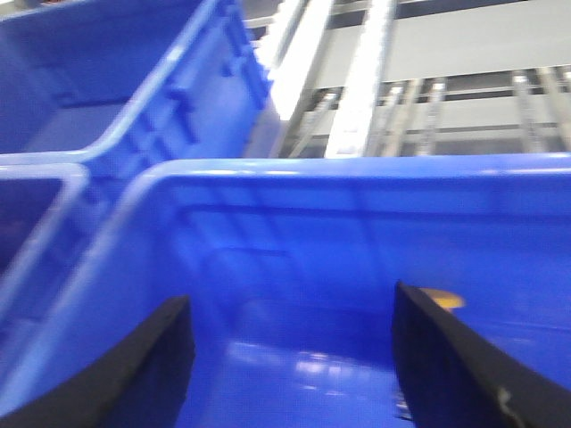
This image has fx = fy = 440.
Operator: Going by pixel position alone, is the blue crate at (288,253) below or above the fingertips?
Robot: In the photo, the blue crate at (288,253) is above the fingertips.
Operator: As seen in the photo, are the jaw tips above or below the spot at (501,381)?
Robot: In the photo, the jaw tips are above the spot at (501,381).
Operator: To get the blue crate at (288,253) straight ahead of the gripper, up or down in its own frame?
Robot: Shift down.
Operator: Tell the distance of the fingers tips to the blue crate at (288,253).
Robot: Something like 179mm.
